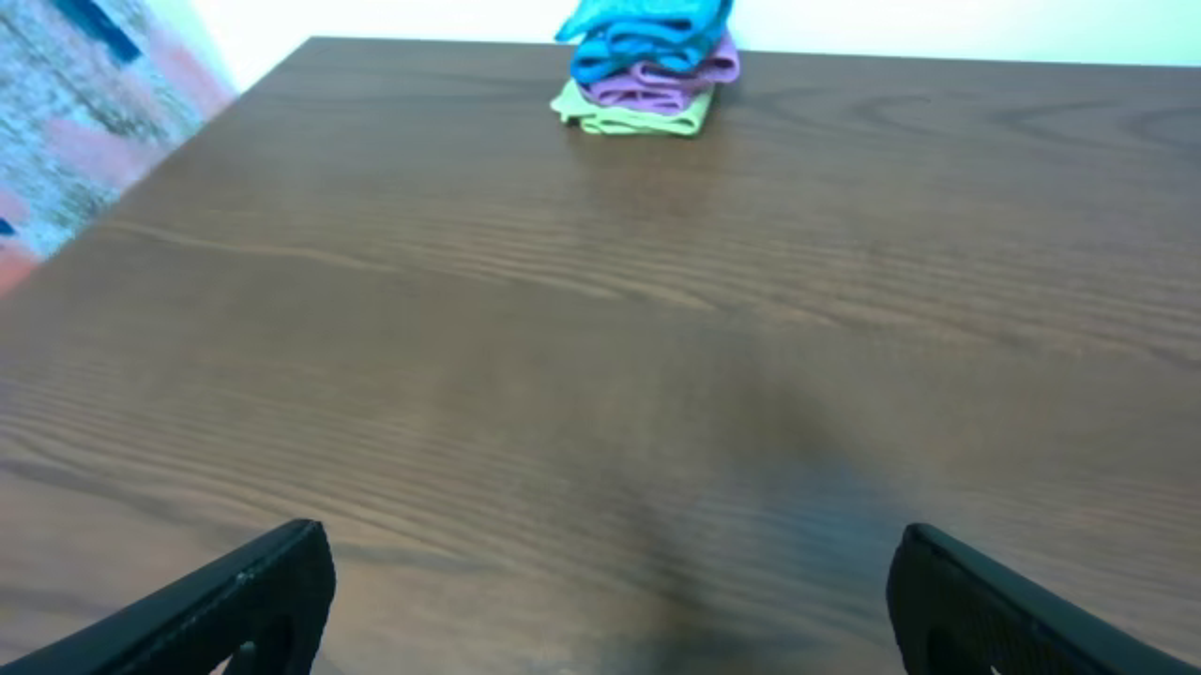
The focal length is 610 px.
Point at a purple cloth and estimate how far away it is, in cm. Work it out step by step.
Pixel: (652, 90)
Opposite edges: (605, 106), (738, 60)
Span in pixels = √((738 − 605)² + (106 − 60)²) = 141 px
Real span ≈ 11.4 cm
Distance from the camera = focal length × real span ÷ span in pixels = 610 × 11.4 ÷ 141 = 49.3 cm
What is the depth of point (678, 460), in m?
0.320
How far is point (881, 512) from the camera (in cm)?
29.3
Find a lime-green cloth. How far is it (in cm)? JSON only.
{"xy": [614, 120], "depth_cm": 50.7}
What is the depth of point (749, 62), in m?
0.586
